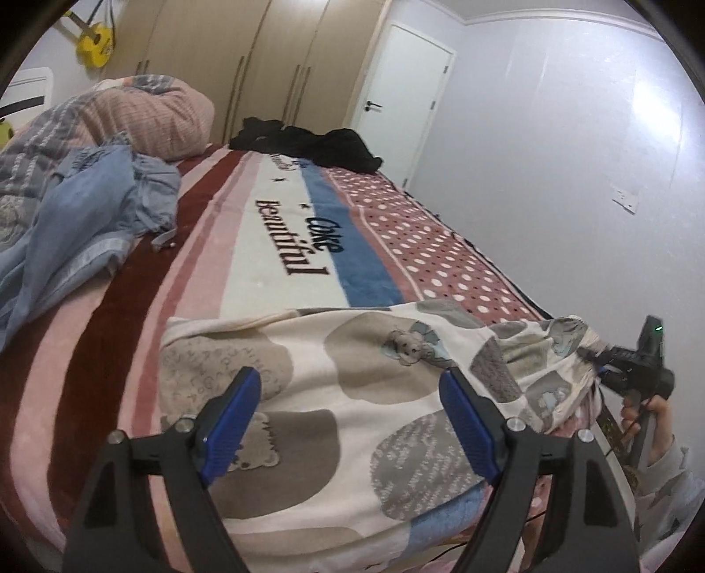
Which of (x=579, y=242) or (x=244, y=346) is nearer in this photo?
(x=244, y=346)

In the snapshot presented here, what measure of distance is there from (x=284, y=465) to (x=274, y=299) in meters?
0.186

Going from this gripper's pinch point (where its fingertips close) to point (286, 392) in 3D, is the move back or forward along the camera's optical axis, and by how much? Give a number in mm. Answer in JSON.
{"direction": "forward", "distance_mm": 43}

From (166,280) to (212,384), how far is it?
0.554 feet

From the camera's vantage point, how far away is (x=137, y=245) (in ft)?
0.927

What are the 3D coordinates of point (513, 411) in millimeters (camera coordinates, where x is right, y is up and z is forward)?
(161, -113, 214)

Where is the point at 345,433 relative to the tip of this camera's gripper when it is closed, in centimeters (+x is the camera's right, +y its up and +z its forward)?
(-0.3, -5.8, 3.6)

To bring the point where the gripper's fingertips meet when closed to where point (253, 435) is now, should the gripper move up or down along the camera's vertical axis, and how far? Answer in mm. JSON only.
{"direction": "down", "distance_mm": 52}

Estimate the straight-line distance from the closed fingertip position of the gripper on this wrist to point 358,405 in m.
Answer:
0.071

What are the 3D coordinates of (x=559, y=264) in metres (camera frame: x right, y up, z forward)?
(1.311, 0.198, 1.306)

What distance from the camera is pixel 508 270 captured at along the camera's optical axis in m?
1.710

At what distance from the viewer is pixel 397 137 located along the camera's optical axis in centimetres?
252.7

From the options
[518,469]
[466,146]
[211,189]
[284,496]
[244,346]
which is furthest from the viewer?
[466,146]

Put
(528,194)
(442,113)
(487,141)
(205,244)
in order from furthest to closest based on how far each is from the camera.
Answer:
(442,113) > (487,141) > (528,194) > (205,244)

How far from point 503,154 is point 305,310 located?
7.244 ft

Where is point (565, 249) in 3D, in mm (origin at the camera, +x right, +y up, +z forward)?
(1333, 292, 1264)

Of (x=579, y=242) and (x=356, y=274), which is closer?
(x=356, y=274)

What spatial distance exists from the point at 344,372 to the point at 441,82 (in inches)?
127.90

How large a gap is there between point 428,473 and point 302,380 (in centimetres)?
11.5

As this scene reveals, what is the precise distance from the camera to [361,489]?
0.140m

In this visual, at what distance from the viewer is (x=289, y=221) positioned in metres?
0.468

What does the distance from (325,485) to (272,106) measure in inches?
84.98

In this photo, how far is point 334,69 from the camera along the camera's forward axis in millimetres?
1494

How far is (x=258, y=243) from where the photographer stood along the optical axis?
37.8 centimetres

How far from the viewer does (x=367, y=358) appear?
0.216 meters

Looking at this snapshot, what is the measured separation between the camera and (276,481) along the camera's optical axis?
130 millimetres

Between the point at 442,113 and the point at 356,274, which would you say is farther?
the point at 442,113
